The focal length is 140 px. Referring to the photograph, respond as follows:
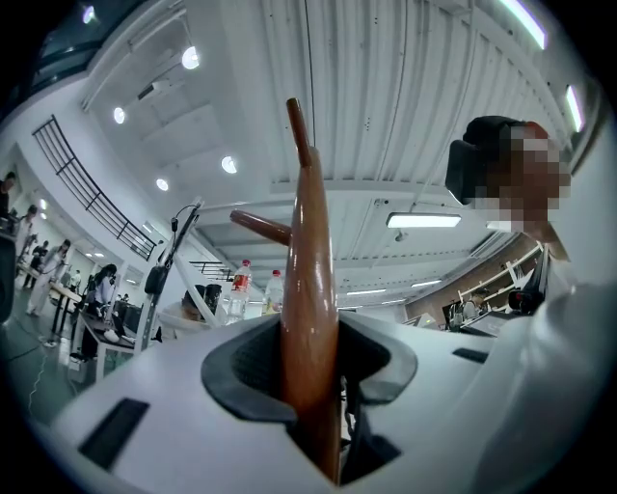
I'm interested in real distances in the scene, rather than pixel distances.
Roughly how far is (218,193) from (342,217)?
177.4cm

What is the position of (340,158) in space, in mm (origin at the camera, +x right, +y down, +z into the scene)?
(319, -882, 1333)

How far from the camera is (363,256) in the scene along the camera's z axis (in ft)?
10.38

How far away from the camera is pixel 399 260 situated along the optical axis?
3254mm

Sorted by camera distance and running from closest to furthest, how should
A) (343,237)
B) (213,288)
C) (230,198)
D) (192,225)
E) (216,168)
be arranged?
(192,225) < (213,288) < (216,168) < (230,198) < (343,237)

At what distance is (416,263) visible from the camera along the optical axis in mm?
3275

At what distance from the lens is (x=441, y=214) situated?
152.1 centimetres

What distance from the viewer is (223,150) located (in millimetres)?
1196

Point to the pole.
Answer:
(310, 288)

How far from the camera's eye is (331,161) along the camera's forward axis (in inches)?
53.57

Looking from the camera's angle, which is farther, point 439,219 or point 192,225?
point 439,219

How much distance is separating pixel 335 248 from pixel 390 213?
1407mm

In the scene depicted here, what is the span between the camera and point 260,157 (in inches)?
50.42

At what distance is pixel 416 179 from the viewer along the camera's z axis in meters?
1.47

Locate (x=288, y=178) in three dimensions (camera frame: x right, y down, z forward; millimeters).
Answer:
(-227, -741, 1503)

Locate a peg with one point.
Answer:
[260,227]

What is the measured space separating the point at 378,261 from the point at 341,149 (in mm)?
2755

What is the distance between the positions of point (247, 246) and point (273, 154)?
40.56 inches

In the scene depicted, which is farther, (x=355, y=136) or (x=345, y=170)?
(x=345, y=170)
